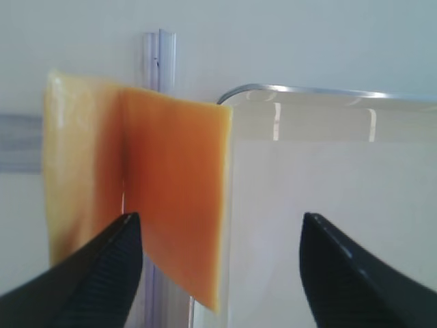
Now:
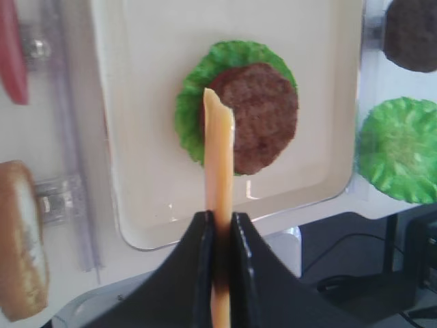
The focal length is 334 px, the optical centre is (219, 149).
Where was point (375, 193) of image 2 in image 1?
out of view
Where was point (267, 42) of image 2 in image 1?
out of view
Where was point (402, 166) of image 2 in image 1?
out of view
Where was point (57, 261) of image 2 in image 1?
out of view
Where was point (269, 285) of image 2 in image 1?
on the gripper
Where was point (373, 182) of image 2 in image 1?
out of view
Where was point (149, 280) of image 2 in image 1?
on the gripper
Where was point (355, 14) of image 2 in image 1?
out of view
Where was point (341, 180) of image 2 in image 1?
out of view
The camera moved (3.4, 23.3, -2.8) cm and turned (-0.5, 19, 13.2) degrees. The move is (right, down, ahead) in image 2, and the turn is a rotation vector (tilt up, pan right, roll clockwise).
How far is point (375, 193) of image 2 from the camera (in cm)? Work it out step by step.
Same point in image 1: out of view, so can't triangulate
Depth by eye ≈ 42.5 cm
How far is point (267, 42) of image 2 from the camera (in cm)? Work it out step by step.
Same point in image 1: out of view, so can't triangulate
Depth by eye ≈ 31.7 cm
